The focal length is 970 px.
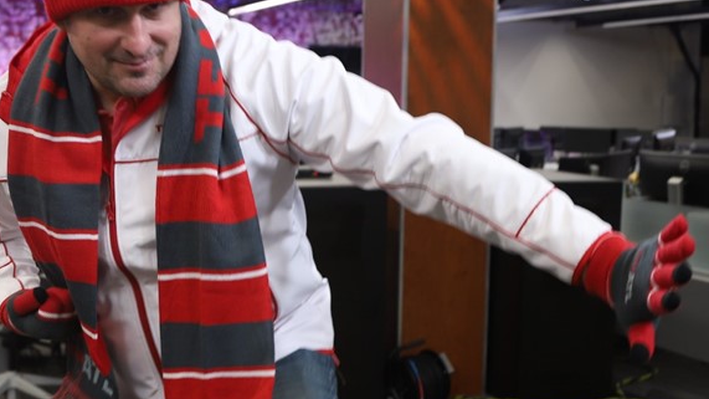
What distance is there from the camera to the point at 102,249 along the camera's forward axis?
4.81ft

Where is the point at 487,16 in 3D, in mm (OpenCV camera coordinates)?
(650, -902, 4902)

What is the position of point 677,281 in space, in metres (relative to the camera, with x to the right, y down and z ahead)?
(0.33, 0.09, 1.05)

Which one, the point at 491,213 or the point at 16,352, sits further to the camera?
the point at 16,352

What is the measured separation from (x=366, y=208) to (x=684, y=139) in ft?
23.1

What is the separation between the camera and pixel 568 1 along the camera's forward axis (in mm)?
14761

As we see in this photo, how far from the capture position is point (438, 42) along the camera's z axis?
4.80 metres

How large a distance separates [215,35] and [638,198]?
4308mm

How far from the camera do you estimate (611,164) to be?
7.23 m

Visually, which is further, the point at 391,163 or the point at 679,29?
the point at 679,29

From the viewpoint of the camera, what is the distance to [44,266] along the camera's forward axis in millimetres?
1498

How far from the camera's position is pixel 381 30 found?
4.96 m

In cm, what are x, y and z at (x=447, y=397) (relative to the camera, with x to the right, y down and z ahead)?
(44, 95, 472)

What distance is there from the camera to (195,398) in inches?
55.1

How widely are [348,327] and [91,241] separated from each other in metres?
3.11

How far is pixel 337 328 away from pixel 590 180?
58.6 inches

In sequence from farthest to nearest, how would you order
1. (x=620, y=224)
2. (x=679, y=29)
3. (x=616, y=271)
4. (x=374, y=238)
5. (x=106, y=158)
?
1. (x=679, y=29)
2. (x=620, y=224)
3. (x=374, y=238)
4. (x=106, y=158)
5. (x=616, y=271)

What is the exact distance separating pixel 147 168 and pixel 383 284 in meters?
3.09

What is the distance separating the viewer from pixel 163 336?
4.64 feet

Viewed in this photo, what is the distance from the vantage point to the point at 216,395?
1384mm

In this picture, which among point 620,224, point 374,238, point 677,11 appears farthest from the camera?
point 677,11

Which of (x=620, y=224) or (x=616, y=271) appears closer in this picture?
(x=616, y=271)

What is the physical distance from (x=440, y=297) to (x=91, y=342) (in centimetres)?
351
